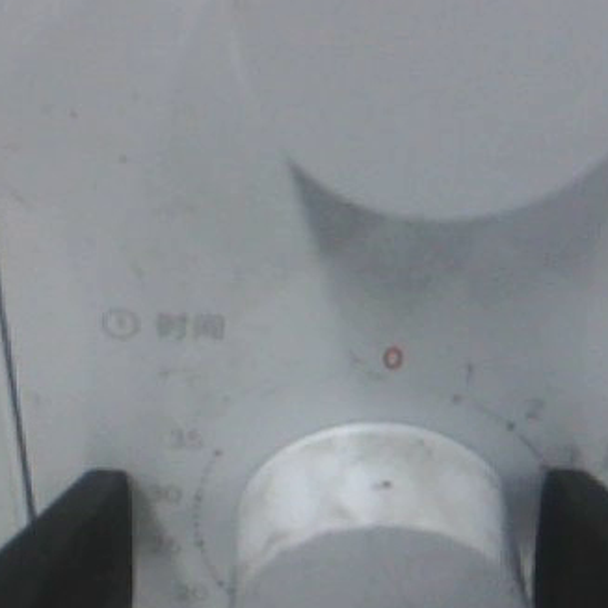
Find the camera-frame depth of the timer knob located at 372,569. 106 mm
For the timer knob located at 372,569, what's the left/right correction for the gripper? right 4 mm
